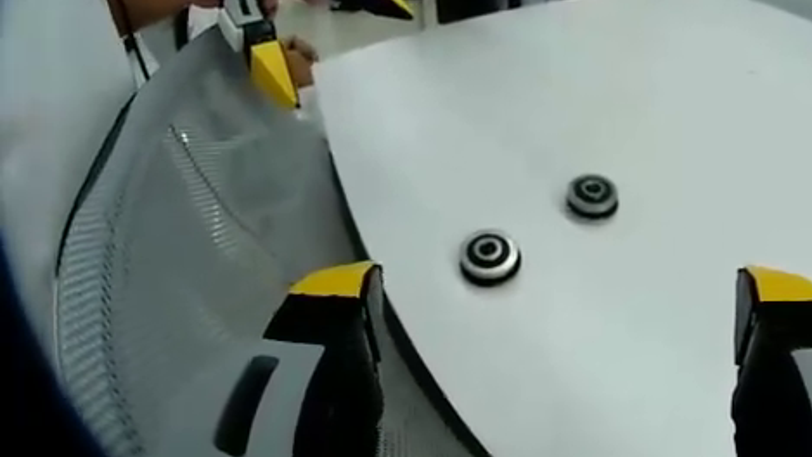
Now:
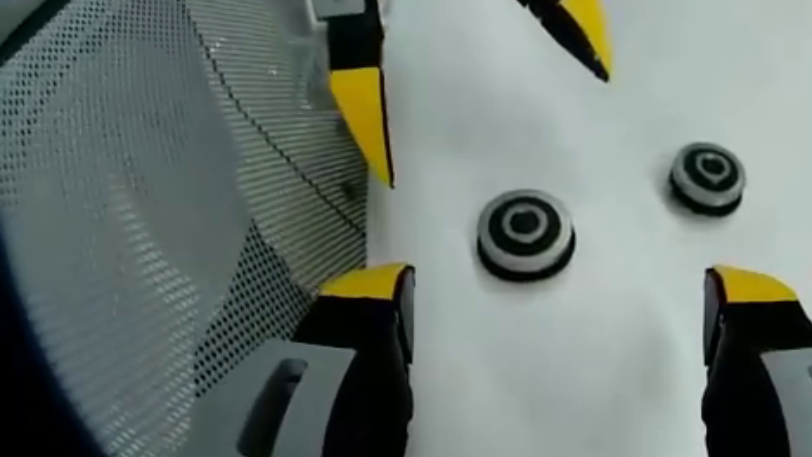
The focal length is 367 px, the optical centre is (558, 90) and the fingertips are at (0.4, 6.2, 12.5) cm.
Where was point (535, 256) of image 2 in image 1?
[499, 267]
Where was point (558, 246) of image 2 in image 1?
[511, 259]
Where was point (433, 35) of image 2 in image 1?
[353, 131]
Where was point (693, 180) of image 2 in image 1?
[582, 200]
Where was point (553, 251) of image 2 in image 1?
[508, 263]
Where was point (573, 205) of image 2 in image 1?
[510, 229]
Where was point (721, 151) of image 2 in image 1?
[597, 178]
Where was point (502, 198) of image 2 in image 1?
[471, 237]
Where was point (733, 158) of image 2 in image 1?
[606, 180]
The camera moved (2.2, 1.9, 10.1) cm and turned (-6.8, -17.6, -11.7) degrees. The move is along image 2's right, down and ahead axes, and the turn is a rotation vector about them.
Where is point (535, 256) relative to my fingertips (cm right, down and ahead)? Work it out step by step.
In image 1: (499, 267)
Lens distortion: too large to triangulate
Estimated depth ≈ 14.1 cm
Right of the camera ≈ -0.9 cm
Down from the camera ≈ 6.9 cm
Offset = (right, down, depth) - fingertips = (-0.9, 6.9, 14.1) - (0.4, 6.2, 12.5) = (-1.3, 0.7, 1.6) cm
Between the fingers? no
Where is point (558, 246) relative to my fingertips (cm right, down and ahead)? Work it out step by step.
In image 1: (511, 259)
Lens distortion: too large to triangulate
Estimated depth ≈ 14.7 cm
Right of the camera ≈ 0.0 cm
Down from the camera ≈ 6.7 cm
Offset = (right, down, depth) - fingertips = (0.0, 6.7, 14.7) - (0.4, 6.2, 12.5) = (-0.4, 0.5, 2.2) cm
Between the fingers? no
